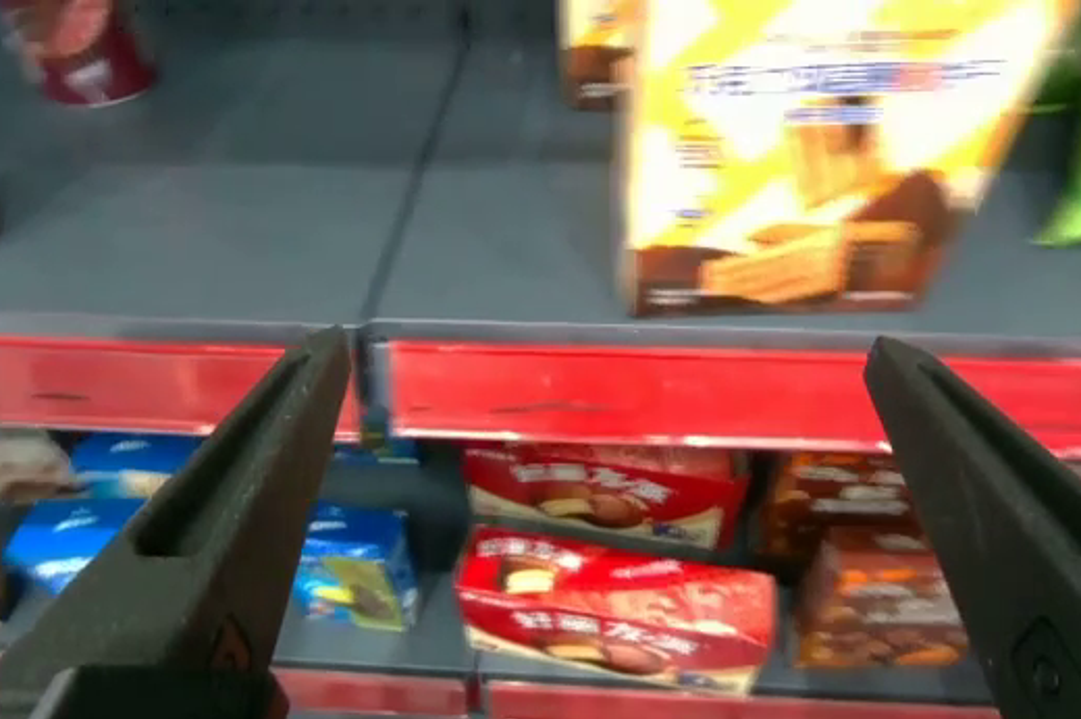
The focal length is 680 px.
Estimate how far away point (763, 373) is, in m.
0.273
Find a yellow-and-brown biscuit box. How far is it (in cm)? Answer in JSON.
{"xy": [828, 111], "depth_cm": 21.4}
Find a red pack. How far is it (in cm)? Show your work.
Location: (657, 620)
Endpoints: (459, 585), (774, 639)
Apparent size = sqrt((774 - 459)**2 + (639 - 585)**2) = 320 px
Real size ~ 24.2 cm
Distance from the camera = focal length * real size / apparent size = 680 * 24.2 / 320 = 51.4 cm
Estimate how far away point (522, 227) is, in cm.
32.1
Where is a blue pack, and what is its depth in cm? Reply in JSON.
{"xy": [356, 584], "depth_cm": 56.7}
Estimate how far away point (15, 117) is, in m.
0.394
